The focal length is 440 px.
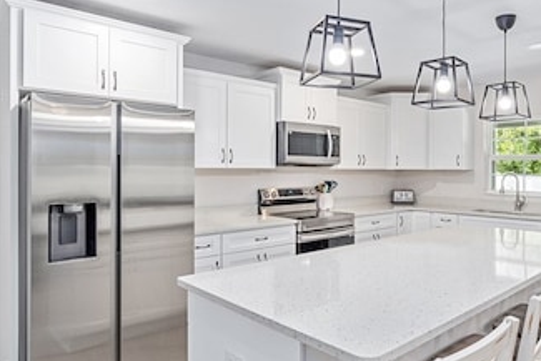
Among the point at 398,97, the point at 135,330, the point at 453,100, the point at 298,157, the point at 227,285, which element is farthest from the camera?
the point at 398,97

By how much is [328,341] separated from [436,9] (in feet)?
7.58

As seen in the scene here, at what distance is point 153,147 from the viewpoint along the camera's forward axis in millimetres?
2949

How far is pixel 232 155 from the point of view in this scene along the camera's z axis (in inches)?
157

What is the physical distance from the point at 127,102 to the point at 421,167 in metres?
3.63

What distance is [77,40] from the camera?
111 inches

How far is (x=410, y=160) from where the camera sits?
5293 millimetres

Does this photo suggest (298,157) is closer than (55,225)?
No

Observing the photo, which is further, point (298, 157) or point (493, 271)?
point (298, 157)

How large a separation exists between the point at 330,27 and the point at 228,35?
1.83m

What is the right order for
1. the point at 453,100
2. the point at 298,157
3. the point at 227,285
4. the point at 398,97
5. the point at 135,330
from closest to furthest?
1. the point at 227,285
2. the point at 453,100
3. the point at 135,330
4. the point at 298,157
5. the point at 398,97

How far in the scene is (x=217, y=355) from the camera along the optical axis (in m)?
1.77

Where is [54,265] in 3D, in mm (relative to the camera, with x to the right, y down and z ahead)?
(-1168, 464, 2660)

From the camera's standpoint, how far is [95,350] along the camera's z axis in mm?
2802

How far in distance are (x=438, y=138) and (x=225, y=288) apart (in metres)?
4.15

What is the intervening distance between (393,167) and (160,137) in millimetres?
3225

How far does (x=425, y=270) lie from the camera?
200 centimetres

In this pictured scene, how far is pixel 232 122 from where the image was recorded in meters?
3.96

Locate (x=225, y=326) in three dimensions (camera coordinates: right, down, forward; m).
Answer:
(-0.15, 0.54, 1.71)

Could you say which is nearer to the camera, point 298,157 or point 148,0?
point 148,0

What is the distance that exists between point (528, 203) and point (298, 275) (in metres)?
3.83

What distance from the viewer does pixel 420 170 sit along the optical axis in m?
5.64

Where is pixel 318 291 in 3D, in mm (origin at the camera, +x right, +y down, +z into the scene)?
(198, 428, 1714)
